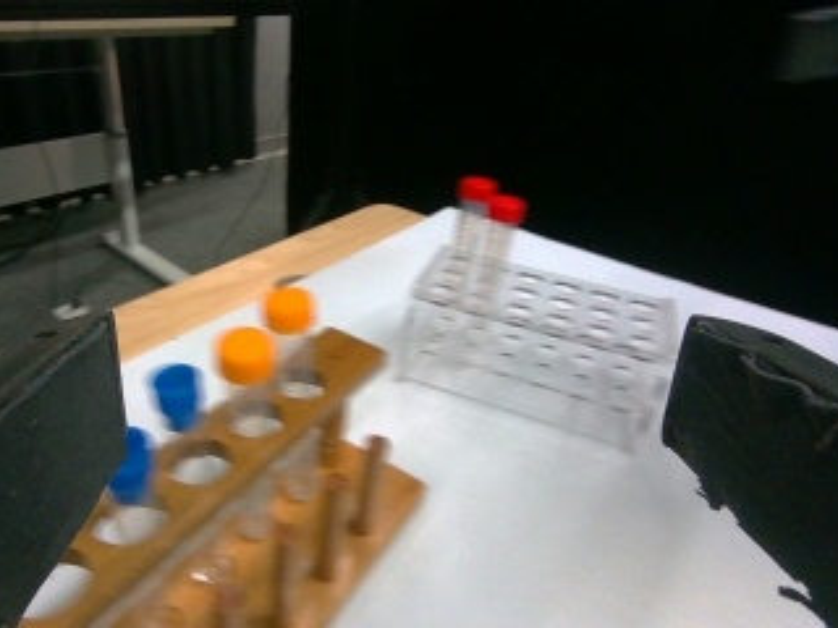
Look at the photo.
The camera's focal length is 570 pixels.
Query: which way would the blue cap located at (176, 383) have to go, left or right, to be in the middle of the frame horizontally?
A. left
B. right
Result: B. right
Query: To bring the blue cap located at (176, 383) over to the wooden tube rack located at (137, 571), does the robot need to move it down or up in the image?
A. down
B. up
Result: A. down
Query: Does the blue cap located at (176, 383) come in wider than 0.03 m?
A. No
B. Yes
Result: A. No
